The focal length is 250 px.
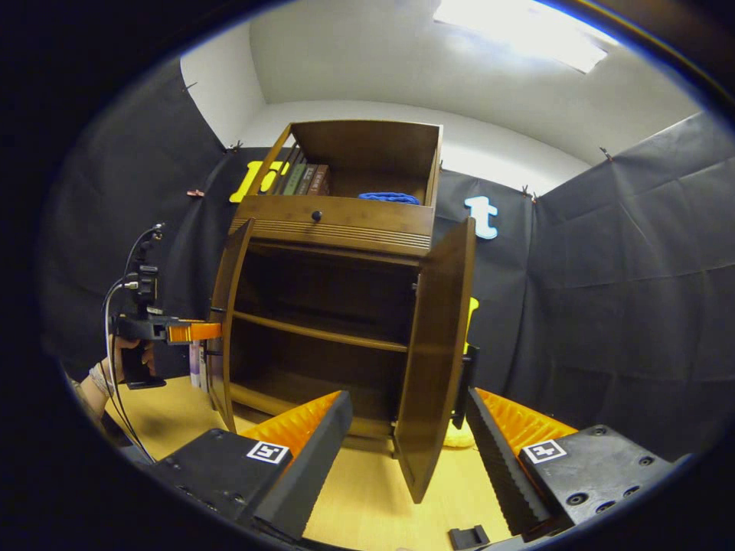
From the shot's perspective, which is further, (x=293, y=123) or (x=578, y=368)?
(x=293, y=123)

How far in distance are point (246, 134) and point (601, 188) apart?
8.421ft

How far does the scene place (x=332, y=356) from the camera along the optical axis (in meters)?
0.911

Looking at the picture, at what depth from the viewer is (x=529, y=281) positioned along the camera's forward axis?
1039 millimetres

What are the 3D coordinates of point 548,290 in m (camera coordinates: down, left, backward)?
(0.074, -0.812, -0.887)

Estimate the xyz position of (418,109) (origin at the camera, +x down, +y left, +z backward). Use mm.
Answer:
(-1740, -383, -1742)

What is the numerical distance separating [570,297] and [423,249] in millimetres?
744

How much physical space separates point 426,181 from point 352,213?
23.29 inches

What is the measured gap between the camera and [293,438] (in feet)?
0.290

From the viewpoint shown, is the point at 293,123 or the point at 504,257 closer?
the point at 293,123

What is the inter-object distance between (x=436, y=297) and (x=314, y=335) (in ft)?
1.077

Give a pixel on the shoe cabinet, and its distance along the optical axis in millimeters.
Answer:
(338, 222), 574 millimeters

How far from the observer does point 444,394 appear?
236 millimetres

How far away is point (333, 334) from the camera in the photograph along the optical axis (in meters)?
0.594

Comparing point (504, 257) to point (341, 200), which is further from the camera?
point (504, 257)

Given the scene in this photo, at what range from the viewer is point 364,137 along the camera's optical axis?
81.3 centimetres

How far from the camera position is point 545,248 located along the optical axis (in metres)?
0.969

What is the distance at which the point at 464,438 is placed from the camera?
492mm
